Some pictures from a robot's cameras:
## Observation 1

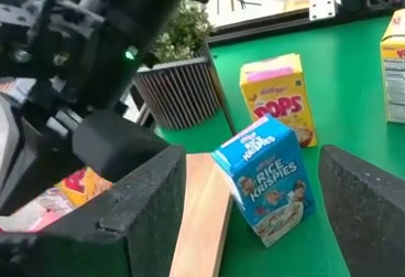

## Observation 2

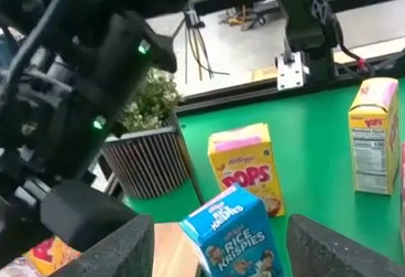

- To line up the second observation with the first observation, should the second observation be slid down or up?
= up
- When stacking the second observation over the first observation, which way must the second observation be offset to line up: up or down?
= up
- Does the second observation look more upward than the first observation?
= yes
